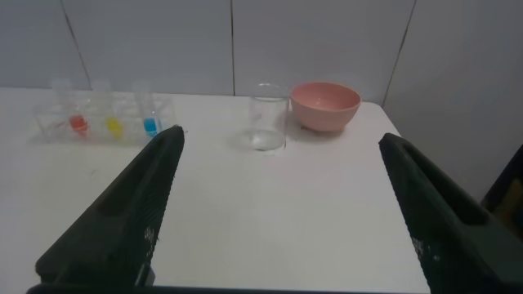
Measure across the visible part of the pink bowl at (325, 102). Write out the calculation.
Actual size ≈ 12.9 cm
Edge pixels: (292, 106), (359, 106)
Apparent size = 359 − 292 = 67 px
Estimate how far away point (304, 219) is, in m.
0.38
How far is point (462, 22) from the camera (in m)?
0.57
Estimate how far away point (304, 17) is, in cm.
59.5
